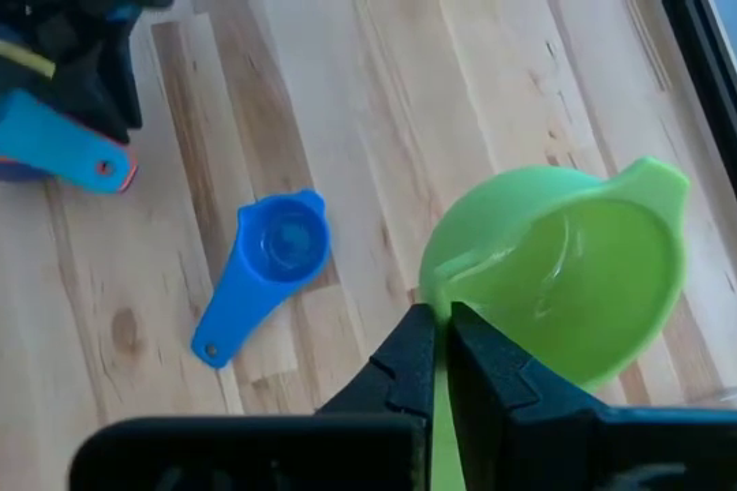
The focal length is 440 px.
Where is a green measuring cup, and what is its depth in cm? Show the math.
Location: (554, 250)
Edges: (457, 201), (675, 298)
Span in the image = sqrt((675 - 457)^2 + (298 - 201)^2) = 239 px
True span ≈ 6.6 cm
Depth = focal length * true span / span in the image = 440 * 6.6 / 239 = 12.2 cm
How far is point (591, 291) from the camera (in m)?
0.134
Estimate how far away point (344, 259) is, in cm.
32.5
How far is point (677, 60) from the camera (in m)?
0.363
